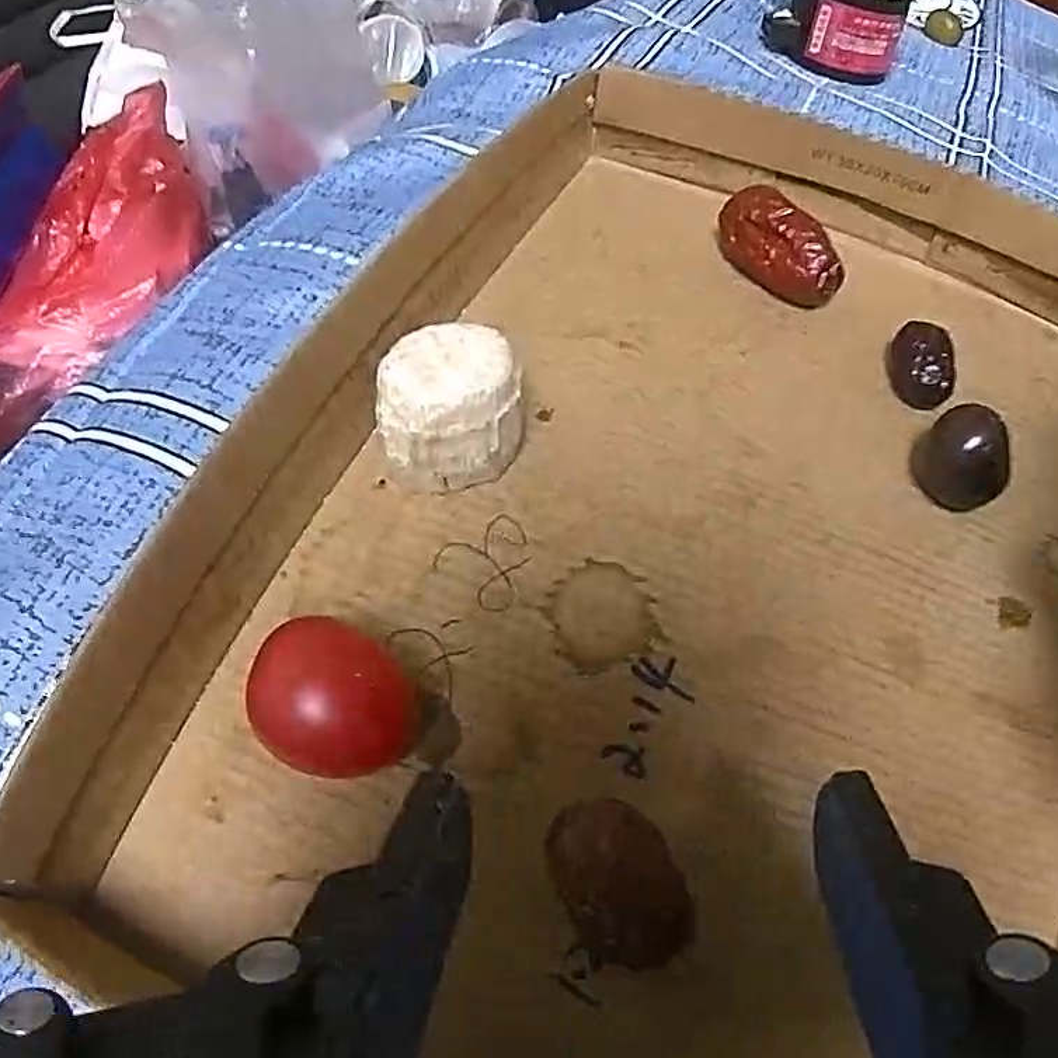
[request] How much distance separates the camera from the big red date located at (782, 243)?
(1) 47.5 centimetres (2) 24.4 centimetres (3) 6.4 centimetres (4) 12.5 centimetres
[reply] 2
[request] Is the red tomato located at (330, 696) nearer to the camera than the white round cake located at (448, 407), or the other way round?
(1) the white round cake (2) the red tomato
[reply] 2
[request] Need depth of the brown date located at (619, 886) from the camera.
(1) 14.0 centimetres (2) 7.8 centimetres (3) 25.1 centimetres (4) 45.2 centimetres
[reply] 1
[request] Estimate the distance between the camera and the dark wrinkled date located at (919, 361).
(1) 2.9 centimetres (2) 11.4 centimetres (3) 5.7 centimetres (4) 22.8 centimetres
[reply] 4
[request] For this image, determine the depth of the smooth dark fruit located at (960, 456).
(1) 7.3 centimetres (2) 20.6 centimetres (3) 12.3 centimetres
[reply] 2
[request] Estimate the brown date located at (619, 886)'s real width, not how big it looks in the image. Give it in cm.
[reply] 2.2 centimetres
